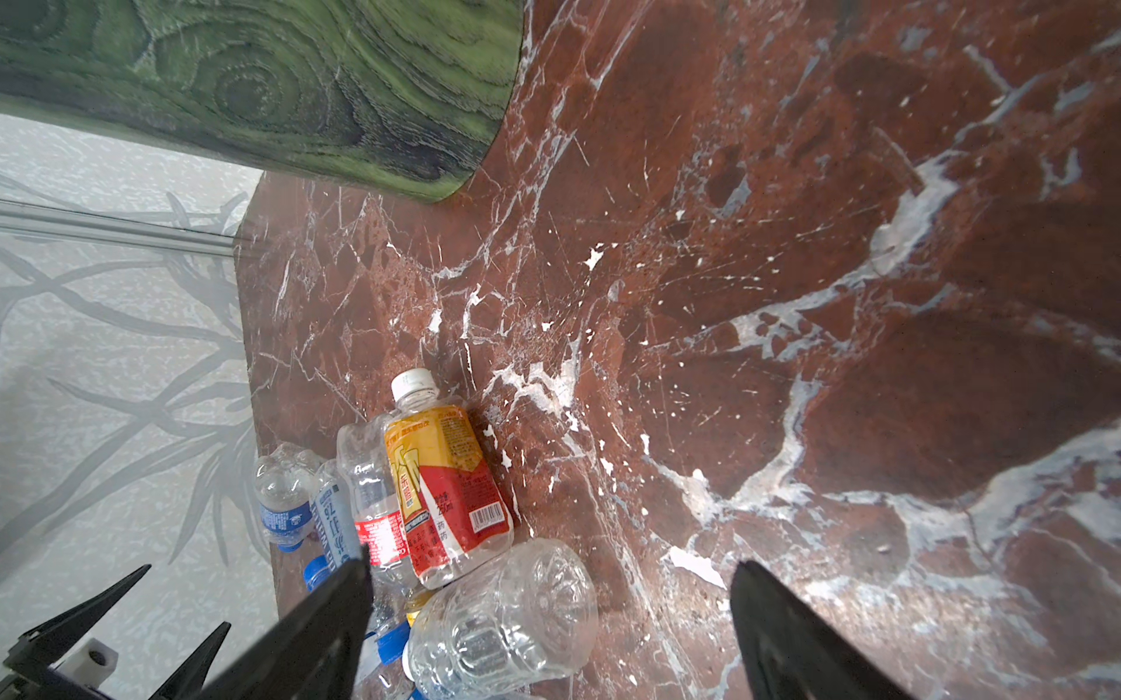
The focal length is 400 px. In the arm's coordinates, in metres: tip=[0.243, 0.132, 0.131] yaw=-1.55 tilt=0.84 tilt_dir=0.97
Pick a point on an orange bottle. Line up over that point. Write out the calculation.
Orange bottle: pixel (446, 484)
Going straight down, the gripper lands at: (716, 463)
Offset right in the picture ≈ -0.146 m
Offset up in the picture ≈ -0.028 m
Picture right, in the arm's axes = (cos(yaw), sin(yaw)) = (cos(-1.55), sin(-1.55)) = (0.021, -1.000)
Picture up, in the arm's axes = (-sin(yaw), cos(yaw)) = (1.000, 0.021)
Move = offset right × picture right + offset up × picture up = -0.146 × (0.021, -1.000) + (-0.028) × (1.000, 0.021) = (-0.031, 0.145) m
Target = tip + move = (0.243, 0.132) + (-0.031, 0.145) = (0.212, 0.277) m
Distance to move = √((-0.031)² + 0.145²) = 0.148 m
Lined up before moving (within 0.02 m)? 0.148 ≥ 0.02, so no
